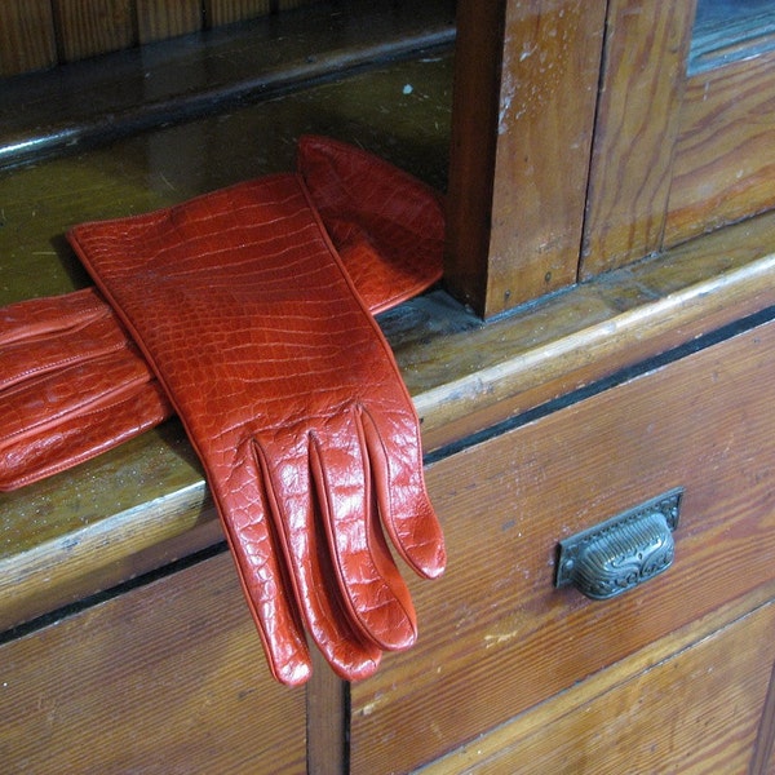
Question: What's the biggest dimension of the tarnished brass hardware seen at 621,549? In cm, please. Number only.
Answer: 8.7

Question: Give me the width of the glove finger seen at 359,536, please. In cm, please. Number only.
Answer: 2.5

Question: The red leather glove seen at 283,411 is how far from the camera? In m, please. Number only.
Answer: 0.869

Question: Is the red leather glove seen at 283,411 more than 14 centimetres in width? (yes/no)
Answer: no

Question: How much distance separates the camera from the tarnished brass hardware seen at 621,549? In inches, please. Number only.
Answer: 40.9

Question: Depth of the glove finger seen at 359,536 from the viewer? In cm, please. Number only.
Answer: 87.7

